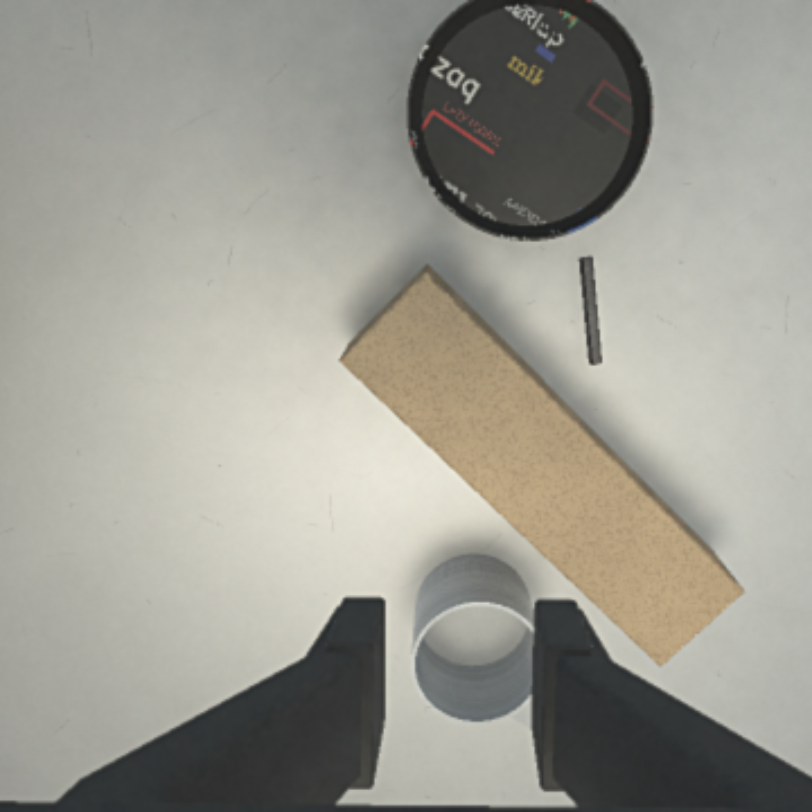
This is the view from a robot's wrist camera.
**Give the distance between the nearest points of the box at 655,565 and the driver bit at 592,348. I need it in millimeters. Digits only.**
15

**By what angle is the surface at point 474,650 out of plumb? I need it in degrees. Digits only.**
90

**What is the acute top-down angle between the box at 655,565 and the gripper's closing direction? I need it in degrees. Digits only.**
44

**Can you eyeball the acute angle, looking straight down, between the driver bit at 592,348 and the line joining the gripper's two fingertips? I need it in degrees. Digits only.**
82

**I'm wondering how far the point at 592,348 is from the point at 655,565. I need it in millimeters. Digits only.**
76

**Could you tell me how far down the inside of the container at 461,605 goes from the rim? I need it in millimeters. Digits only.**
37

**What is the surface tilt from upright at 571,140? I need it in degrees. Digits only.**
90

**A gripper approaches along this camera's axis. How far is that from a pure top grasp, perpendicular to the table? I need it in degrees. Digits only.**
13

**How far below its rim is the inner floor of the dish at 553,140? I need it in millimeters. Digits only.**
9

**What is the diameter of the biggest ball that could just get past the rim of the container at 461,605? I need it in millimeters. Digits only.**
41

